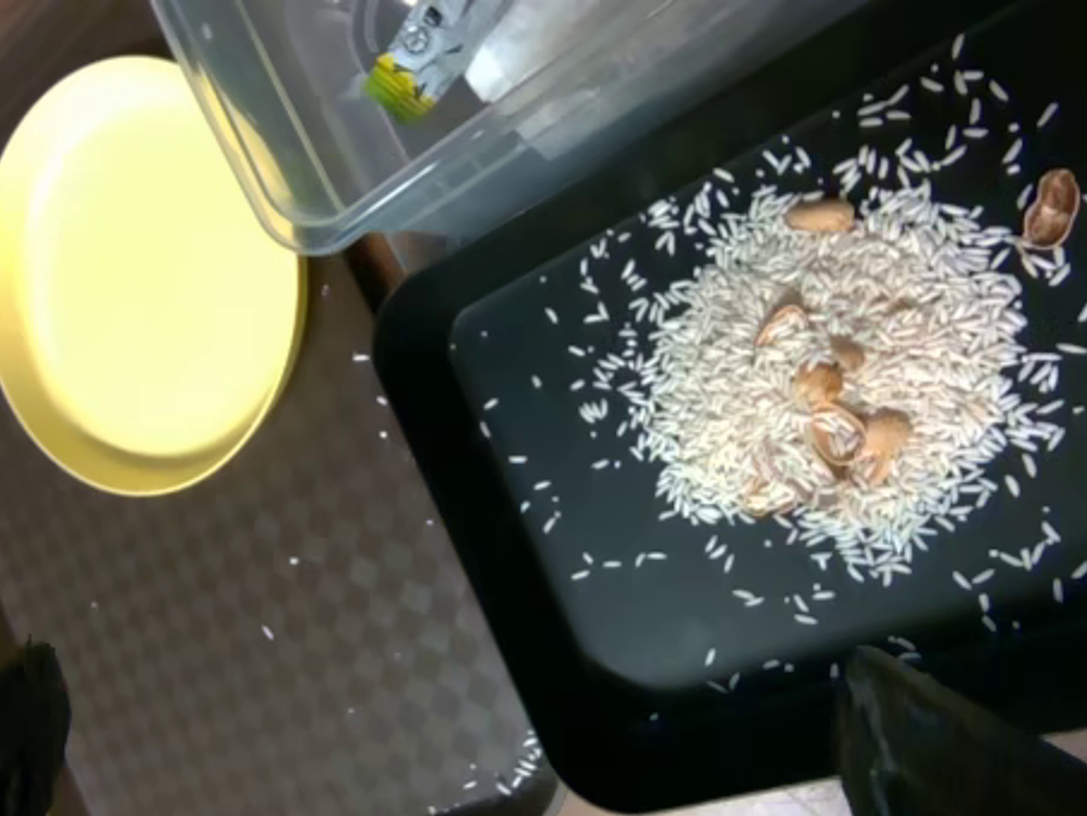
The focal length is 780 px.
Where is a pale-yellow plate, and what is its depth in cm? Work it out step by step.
Pixel: (140, 286)
Edges: (22, 122), (230, 456)
Span in pixels = √((230 − 22)² + (456 − 122)²) = 393 px
Real span ≈ 17.9 cm
Depth = focal length × real span ÷ span in pixels = 780 × 17.9 ÷ 393 = 35.5 cm
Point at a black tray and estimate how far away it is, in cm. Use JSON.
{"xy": [656, 742], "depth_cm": 27.0}
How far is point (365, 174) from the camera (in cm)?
29.3
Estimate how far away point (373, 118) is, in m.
0.291
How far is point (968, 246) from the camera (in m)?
0.220
